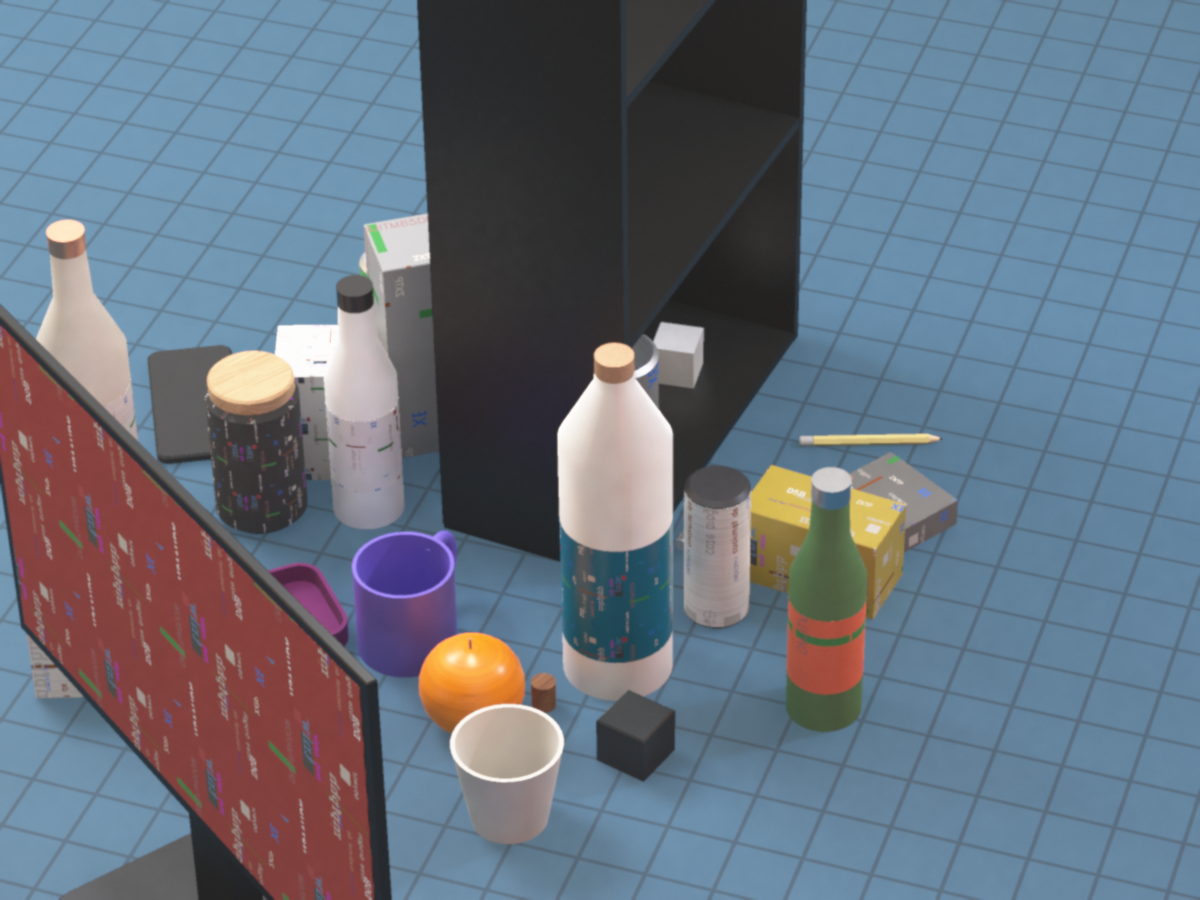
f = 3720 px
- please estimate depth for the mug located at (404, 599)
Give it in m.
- 2.93 metres
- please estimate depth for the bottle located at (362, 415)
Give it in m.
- 3.05 metres
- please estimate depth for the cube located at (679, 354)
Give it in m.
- 3.24 metres
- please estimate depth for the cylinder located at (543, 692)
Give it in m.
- 2.93 metres
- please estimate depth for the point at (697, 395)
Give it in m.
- 3.25 metres
